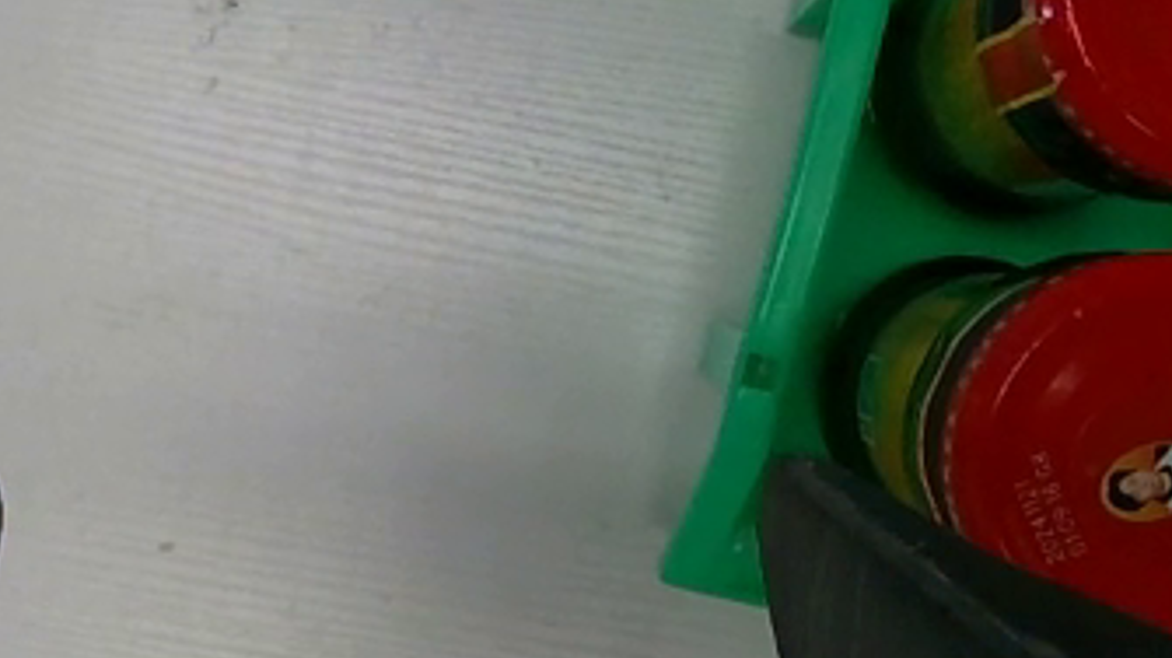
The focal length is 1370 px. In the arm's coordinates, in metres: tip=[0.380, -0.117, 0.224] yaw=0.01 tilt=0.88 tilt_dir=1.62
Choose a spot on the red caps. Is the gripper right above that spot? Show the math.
Red caps: pixel (1159, 449)
Going straight down, the gripper lands at: (449, 389)
Gap right in the image ≈ 0.114 m
Gap up in the image ≈ -0.001 m
Image right, in the arm's axes = (cos(yaw), sin(yaw)) = (cos(0.01), sin(0.01)) = (1.000, 0.010)
Image up, in the arm's axes = (-sin(yaw), cos(yaw)) = (-0.010, 1.000)
Move = gap right × image right + gap up × image up = 0.114 × (1.000, 0.010) + (-0.001) × (-0.010, 1.000) = (0.114, 0.000) m
New position = tip + move = (0.380, -0.117) + (0.114, 0.000) = (0.494, -0.117) m
Distance to move = √(0.114² + 0.000²) = 0.114 m
Lined up (within 0.02 m)? 0.114 ≥ 0.02, so no
